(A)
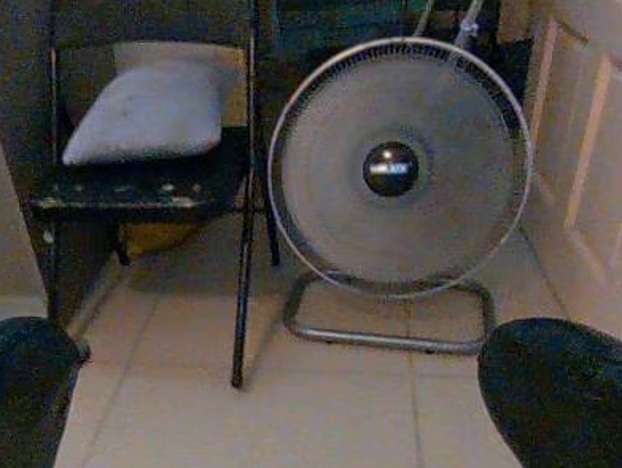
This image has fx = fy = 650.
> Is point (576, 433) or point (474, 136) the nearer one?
point (576, 433)
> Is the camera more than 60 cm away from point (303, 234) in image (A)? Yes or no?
yes
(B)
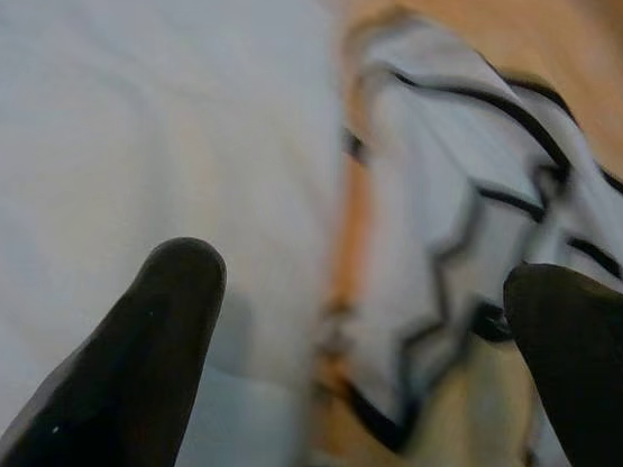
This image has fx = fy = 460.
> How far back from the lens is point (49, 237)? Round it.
~14 cm
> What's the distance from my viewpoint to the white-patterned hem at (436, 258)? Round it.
~15 cm
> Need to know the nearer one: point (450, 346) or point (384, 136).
point (450, 346)
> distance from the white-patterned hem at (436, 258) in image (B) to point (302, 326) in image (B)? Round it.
~5 cm
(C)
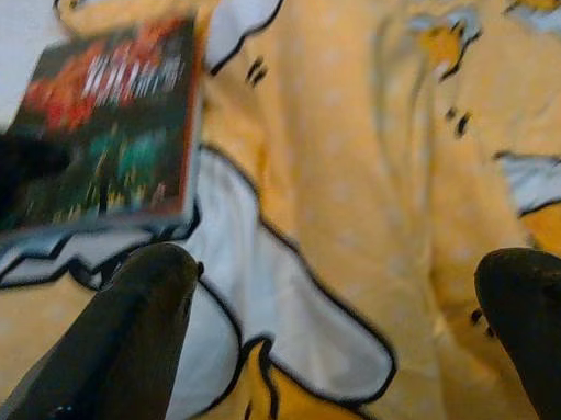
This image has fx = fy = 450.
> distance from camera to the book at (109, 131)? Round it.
~32 cm
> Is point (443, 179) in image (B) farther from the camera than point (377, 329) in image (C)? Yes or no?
no
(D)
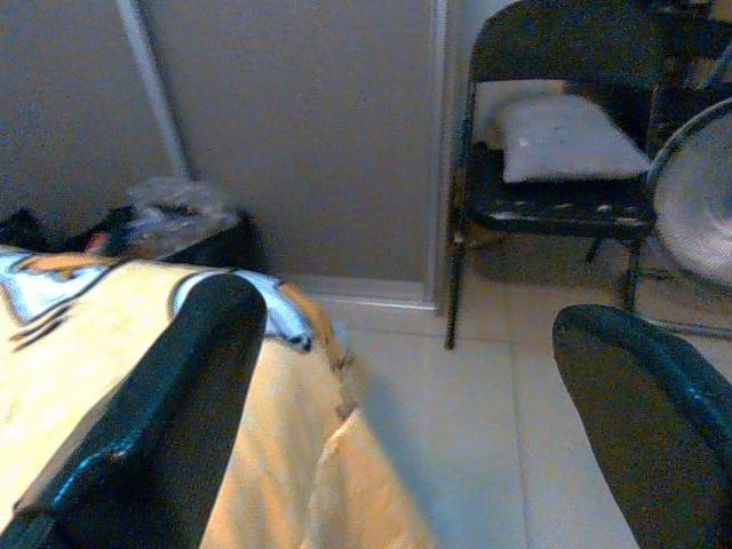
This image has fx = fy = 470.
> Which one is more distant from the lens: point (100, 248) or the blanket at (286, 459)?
point (100, 248)
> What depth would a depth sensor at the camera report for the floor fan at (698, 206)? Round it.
~100 cm
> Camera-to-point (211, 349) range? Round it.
~7 cm
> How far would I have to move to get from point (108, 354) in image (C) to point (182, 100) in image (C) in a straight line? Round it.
~28 cm
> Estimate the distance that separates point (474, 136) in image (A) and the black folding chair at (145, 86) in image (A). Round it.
~55 cm
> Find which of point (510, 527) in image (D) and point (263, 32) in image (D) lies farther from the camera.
point (263, 32) in image (D)
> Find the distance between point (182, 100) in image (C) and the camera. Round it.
~32 cm
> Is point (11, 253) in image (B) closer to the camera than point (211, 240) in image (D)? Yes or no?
yes
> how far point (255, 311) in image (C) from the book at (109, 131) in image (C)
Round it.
~16 cm
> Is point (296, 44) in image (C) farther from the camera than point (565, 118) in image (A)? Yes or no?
no
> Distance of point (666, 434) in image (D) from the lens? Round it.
~7 cm
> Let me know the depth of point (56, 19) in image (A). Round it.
~114 cm
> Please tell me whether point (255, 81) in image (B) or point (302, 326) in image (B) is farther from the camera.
point (255, 81) in image (B)
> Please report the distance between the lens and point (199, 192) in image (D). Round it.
~106 cm
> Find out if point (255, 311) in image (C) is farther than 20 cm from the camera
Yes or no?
yes
